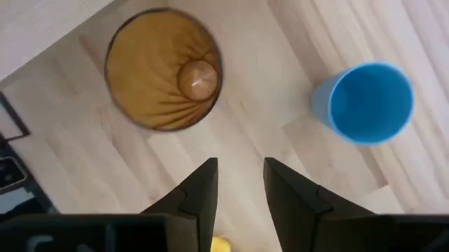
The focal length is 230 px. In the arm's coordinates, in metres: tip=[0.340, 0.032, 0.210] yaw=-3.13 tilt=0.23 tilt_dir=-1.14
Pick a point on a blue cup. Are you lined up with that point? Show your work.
Blue cup: pixel (368, 101)
Where the gripper would land: (244, 117)
Offset right in the picture ≈ 0.148 m
Offset up in the picture ≈ 0.024 m
Picture right, in the arm's axes = (cos(yaw), sin(yaw)) = (cos(-3.13), sin(-3.13)) = (-1.000, -0.012)
Picture up, in the arm's axes = (-sin(yaw), cos(yaw)) = (0.012, -1.000)
Move = offset right × picture right + offset up × picture up = 0.148 × (-1.000, -0.012) + 0.024 × (0.012, -1.000) = (-0.148, -0.026) m
Goal = tip + move = (0.340, 0.032) + (-0.148, -0.026) = (0.192, 0.006) m
Length of the move = √((-0.148)² + (-0.026)²) = 0.150 m
Lined up (within 0.02 m)? 0.150 ≥ 0.02, so no
